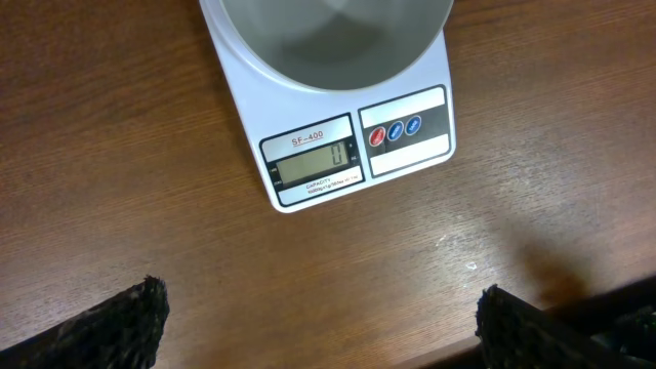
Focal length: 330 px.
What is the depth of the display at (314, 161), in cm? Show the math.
Real size ~ 5.1 cm
Edge pixels: (280, 173), (345, 152)
Size in pixels = sqrt((345 - 280)**2 + (173 - 152)**2) = 68 px
Depth = focal length * real size / size in pixels = 330 * 5.1 / 68 = 24.7 cm
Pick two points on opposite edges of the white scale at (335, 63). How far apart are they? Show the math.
Real size ~ 15.7 cm
Edge pixels: (237, 106), (452, 102)
Size in pixels = sqrt((452 - 237)**2 + (106 - 102)**2) = 215 px
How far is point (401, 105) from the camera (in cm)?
24.2
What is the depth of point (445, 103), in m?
0.249
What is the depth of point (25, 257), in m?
0.245
